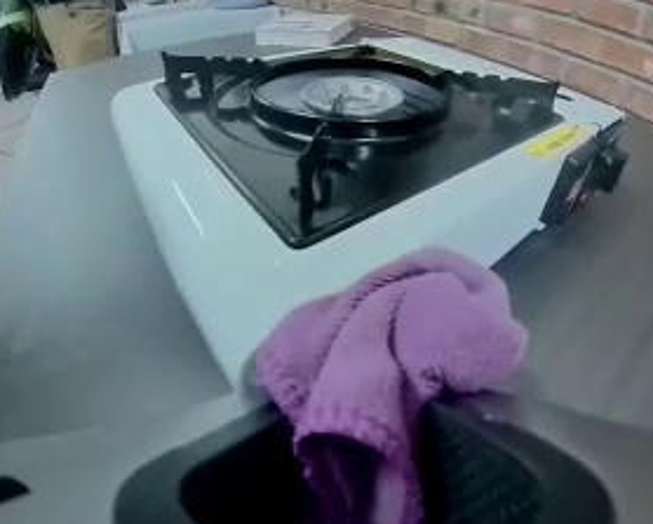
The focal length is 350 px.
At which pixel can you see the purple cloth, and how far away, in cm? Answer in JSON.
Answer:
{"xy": [384, 355], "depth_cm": 9.0}

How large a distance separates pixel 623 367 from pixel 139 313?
0.276 metres

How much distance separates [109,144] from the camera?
13.85 inches

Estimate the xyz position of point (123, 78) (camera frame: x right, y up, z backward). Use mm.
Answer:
(-371, 312, -536)

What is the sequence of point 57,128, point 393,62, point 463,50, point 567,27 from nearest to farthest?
point 393,62
point 57,128
point 567,27
point 463,50

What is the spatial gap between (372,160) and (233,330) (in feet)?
0.304

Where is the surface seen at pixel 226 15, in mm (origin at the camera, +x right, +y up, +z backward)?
(-409, 932, -1143)

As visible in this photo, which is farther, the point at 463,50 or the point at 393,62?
the point at 463,50

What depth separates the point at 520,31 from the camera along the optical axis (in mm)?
515

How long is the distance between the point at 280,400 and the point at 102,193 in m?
0.285

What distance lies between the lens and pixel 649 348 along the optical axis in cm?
16.2

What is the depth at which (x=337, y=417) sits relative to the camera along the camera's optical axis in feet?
0.270

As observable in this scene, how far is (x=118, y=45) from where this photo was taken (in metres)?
1.063

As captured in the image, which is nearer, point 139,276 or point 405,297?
point 405,297

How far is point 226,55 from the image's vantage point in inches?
24.12

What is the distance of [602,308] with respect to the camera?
0.610 feet

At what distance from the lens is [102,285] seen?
0.212 m

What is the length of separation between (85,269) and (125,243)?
3.3cm
